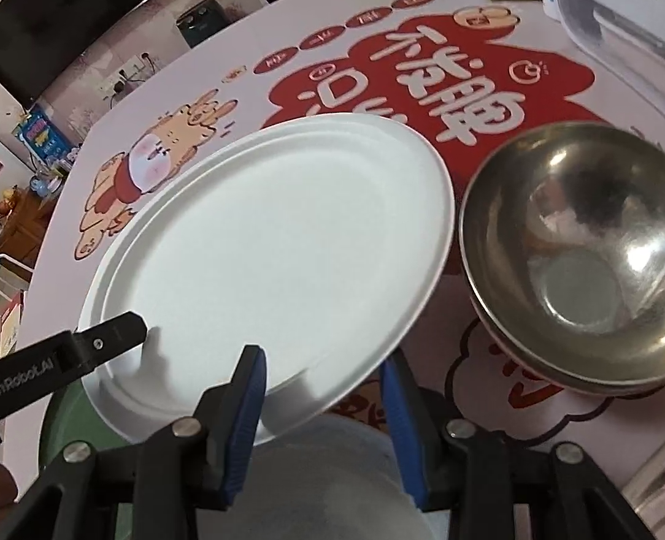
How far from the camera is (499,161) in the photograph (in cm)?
14.5

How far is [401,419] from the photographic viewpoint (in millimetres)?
87

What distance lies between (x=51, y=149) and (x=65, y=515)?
2457mm

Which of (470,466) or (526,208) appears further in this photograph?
(526,208)

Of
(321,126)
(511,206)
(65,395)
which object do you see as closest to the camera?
(511,206)

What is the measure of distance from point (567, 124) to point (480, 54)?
20.2 centimetres

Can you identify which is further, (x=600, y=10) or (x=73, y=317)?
(x=73, y=317)

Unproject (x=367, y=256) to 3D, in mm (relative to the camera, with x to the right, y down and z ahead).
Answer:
(15, -6, 157)

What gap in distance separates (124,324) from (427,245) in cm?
15.0

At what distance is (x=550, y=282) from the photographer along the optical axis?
142mm

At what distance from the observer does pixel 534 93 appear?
0.789 ft

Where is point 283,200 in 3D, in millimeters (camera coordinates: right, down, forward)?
(-27, -39, 204)

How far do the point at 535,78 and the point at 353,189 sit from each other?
0.676 ft

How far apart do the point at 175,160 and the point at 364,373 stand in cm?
37.9

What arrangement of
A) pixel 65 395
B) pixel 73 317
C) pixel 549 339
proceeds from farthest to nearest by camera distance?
pixel 73 317 → pixel 65 395 → pixel 549 339

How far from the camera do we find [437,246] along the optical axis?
131 mm

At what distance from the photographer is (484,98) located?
0.844 feet

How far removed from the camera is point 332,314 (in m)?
0.150

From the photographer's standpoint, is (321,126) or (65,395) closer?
(321,126)

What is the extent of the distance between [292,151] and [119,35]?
199.3 centimetres

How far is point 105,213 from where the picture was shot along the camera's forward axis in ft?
1.364

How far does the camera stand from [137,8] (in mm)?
1363

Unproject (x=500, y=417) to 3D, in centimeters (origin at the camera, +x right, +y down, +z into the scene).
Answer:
(8.0, 7.0, 15.6)
